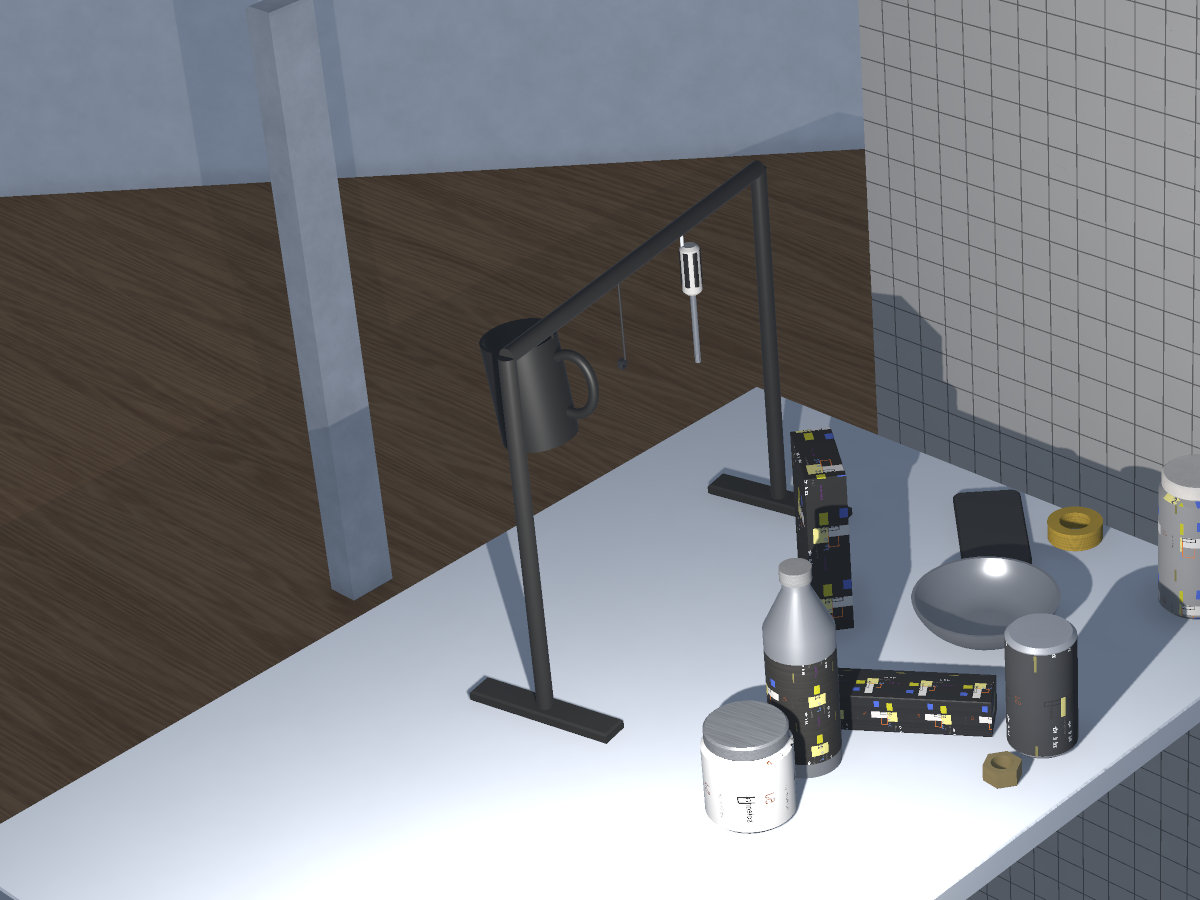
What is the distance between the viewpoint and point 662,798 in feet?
9.581

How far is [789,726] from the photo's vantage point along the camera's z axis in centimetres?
290.3

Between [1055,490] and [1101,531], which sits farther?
[1055,490]

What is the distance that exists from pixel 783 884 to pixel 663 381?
2.646m

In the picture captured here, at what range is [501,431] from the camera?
295.7 centimetres

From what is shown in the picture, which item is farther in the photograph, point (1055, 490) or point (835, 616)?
point (1055, 490)

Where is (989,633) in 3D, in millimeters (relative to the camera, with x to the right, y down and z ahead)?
(381, 179, 3103)

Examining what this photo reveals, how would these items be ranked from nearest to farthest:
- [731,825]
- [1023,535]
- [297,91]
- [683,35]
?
[731,825], [1023,535], [297,91], [683,35]

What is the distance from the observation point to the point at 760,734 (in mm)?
2831

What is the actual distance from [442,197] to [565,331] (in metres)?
0.637

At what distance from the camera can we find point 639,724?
119.12 inches

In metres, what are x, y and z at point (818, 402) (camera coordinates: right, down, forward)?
(0.364, -0.079, 5.286)

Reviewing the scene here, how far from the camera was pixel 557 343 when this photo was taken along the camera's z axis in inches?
115.07

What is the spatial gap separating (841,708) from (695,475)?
0.508 meters

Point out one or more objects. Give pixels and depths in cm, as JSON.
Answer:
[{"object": "can", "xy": [1041, 685], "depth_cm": 287.9}, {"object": "box", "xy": [823, 519], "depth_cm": 307.2}]

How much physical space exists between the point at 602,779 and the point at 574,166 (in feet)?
10.930

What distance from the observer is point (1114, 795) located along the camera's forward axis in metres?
3.753

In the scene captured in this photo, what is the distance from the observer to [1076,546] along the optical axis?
126.89 inches
